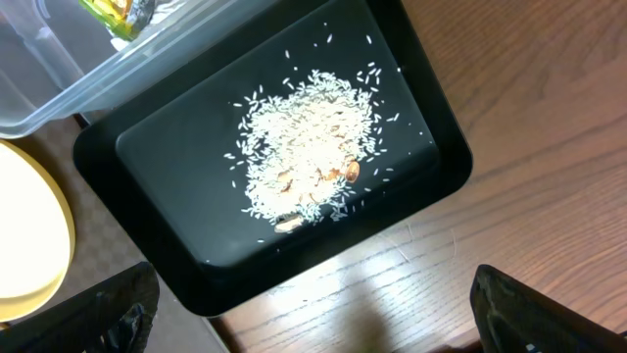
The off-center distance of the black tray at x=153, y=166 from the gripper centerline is 0.142 m left.
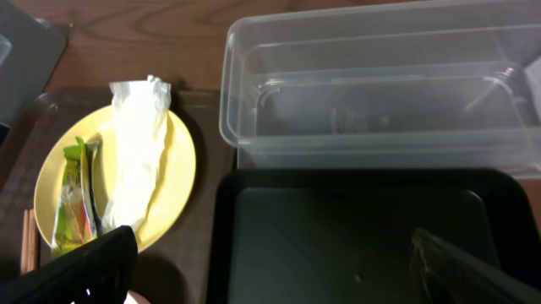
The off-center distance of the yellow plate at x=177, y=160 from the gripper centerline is 0.104 m left.
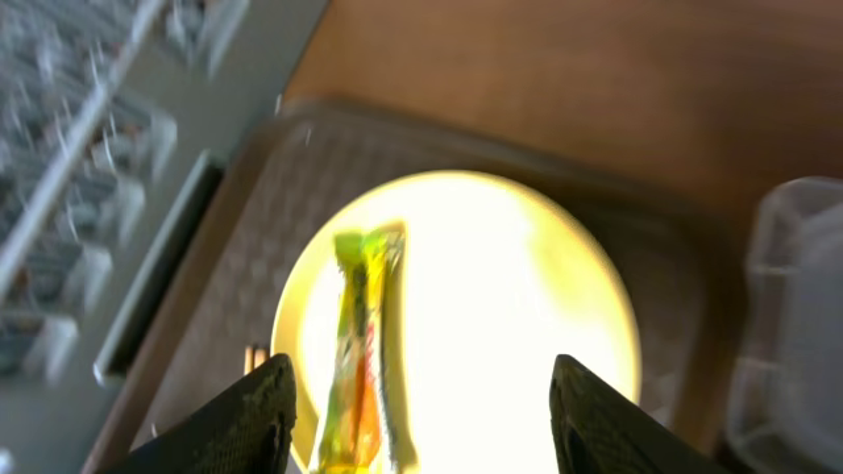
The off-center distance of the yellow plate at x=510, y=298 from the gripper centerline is 0.048 m right.
